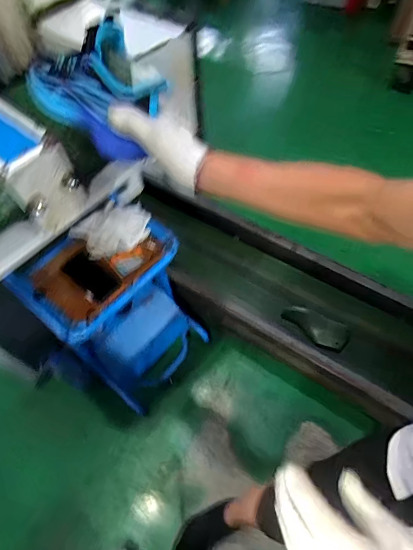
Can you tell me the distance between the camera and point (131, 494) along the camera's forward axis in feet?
3.709

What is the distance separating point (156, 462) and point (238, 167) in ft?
3.626

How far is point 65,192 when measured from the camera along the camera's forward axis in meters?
0.609

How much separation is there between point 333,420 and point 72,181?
1.172 metres

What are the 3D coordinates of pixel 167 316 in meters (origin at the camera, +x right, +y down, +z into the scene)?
(-0.146, 0.155, 1.297)

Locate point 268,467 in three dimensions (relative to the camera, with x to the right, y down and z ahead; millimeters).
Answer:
(212, 660, 1188)

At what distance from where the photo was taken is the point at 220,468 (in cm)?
119.6

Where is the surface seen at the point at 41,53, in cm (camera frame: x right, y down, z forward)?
(-34.0, -45.9, 71.5)

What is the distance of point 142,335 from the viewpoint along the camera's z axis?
1234 mm

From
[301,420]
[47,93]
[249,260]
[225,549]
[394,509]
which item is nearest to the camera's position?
[394,509]

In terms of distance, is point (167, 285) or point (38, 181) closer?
point (38, 181)

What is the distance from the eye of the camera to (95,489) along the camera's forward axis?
44.98 inches

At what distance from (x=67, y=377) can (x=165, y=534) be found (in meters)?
0.606

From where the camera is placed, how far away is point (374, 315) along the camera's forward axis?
4.082 feet

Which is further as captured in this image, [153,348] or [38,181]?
[153,348]

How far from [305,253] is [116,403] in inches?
36.58

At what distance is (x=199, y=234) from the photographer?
1514mm

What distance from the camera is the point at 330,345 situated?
3.967 feet

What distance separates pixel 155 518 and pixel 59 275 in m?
0.831

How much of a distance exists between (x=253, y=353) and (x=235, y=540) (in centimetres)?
61.0

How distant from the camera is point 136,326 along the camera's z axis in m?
1.226

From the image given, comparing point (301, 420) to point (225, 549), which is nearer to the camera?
point (225, 549)

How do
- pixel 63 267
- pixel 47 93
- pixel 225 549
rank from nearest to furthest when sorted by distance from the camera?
pixel 47 93 < pixel 63 267 < pixel 225 549
